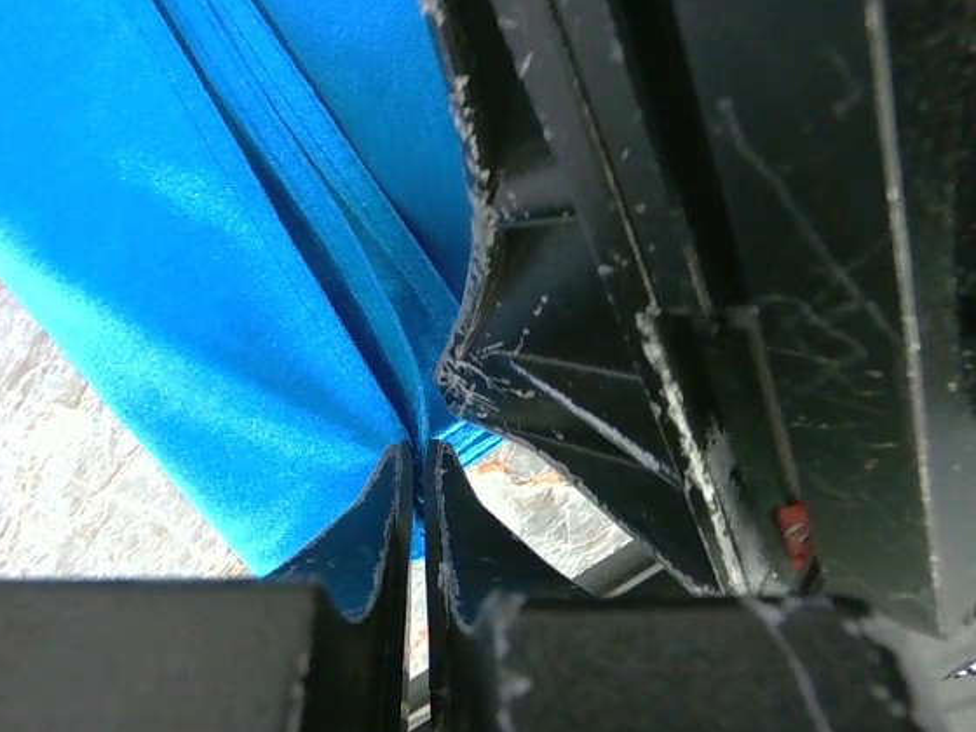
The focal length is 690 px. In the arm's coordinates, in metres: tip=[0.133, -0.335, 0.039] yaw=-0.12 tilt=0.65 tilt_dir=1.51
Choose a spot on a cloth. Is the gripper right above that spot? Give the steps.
Cloth: at (196, 152)
Going straight down, the gripper lands at: (424, 443)
Offset right in the image: about -0.050 m
Offset up in the image: about 0.066 m
Image right, in the arm's axes = (cos(yaw), sin(yaw)) = (cos(-0.12), sin(-0.12)) = (0.993, -0.120)
Image up, in the arm's axes = (-sin(yaw), cos(yaw)) = (0.120, 0.993)
Move = offset right * image right + offset up * image up = -0.050 * (0.993, -0.120) + 0.066 * (0.120, 0.993) = (-0.042, 0.072) m
Target = tip + move = (0.133, -0.335) + (-0.042, 0.072) = (0.091, -0.263) m
Distance to move = sqrt((-0.042)^2 + 0.072^2) = 0.083 m
Lined up (within 0.02 m)? 0.083 >= 0.02, so no
